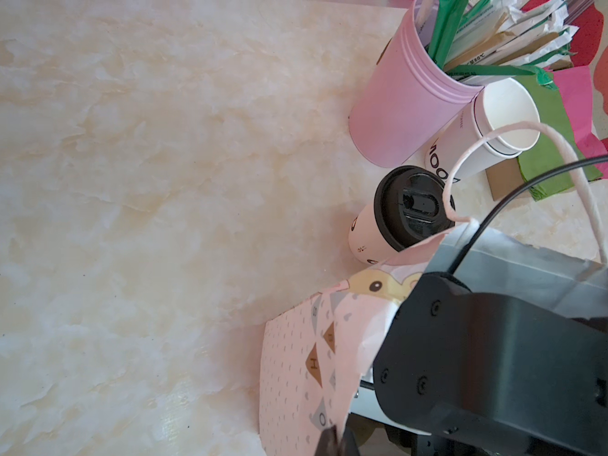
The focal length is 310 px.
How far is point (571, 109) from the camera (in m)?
0.543
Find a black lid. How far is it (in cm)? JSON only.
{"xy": [408, 200], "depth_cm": 29.3}
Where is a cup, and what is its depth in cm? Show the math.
Position in the image: (411, 99)
Opposite edges: (376, 67), (435, 133)
Span in the image = sqrt((435 - 376)^2 + (133 - 67)^2) = 89 px
Actual span: about 9.6 cm
Depth = focal length * actual span / span in the image = 310 * 9.6 / 89 = 33.4 cm
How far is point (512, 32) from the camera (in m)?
0.234
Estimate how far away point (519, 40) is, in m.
0.254
